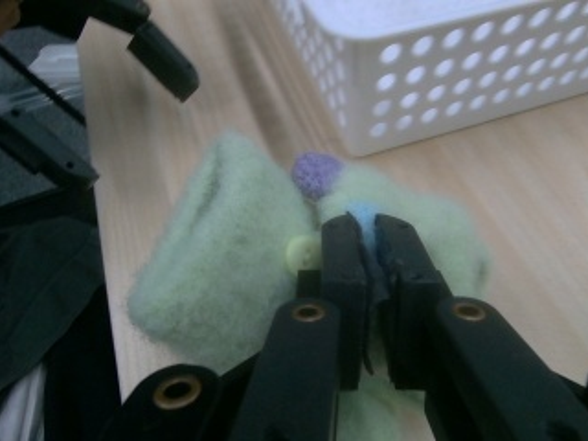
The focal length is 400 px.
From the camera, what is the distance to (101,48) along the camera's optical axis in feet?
0.984

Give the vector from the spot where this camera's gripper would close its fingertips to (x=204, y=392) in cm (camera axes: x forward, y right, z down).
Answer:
(-5.4, -3.0, 1.8)

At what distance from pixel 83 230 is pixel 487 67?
0.981ft

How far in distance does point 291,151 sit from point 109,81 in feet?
0.464

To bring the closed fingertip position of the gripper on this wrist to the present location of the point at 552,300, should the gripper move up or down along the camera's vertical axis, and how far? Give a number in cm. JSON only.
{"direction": "down", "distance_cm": 3.0}

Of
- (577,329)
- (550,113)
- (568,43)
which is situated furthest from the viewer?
(550,113)

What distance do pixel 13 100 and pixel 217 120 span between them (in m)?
1.295

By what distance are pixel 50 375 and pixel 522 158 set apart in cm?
31.2

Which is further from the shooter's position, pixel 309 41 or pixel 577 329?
pixel 309 41

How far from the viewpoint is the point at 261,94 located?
26.2 cm

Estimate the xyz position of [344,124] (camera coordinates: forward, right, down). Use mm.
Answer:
(214, 28, -52)

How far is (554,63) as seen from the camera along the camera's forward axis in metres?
0.202

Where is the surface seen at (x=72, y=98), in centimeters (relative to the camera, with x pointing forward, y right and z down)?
(123.0, -65.1, -36.1)

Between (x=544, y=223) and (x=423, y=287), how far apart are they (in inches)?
6.21

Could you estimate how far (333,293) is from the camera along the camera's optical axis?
3.03 inches

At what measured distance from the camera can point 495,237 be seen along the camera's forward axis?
19.3 centimetres

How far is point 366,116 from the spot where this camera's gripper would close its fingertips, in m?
0.105

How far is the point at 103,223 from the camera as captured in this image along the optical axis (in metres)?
0.216

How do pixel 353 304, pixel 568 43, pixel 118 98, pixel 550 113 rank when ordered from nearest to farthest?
1. pixel 353 304
2. pixel 568 43
3. pixel 550 113
4. pixel 118 98

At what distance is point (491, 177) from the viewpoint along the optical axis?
212 mm

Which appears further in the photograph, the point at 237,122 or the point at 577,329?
the point at 237,122

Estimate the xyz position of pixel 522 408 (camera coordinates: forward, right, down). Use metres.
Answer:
(0.047, 0.028, 0.023)

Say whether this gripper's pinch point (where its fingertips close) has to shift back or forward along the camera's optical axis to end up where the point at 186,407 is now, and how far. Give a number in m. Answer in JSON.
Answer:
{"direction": "back", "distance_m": 0.057}

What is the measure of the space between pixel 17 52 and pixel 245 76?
4.719 feet

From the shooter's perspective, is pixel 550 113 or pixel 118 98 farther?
pixel 118 98

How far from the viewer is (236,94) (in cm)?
26.3

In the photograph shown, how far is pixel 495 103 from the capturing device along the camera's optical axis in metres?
0.217
